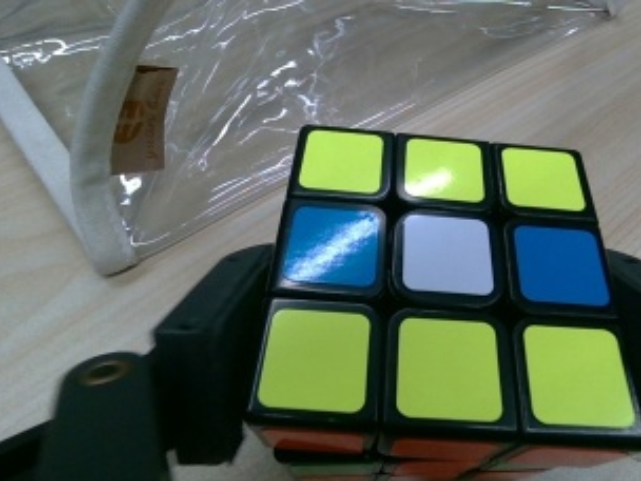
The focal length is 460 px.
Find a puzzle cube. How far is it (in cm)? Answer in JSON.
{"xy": [443, 368], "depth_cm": 6.0}
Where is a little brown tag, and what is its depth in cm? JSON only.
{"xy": [138, 138], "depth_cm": 13.0}
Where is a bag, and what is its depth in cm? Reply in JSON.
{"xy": [285, 64], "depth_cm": 18.6}
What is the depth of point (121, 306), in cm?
12.8
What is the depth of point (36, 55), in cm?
17.6
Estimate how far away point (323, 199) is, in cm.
7.2
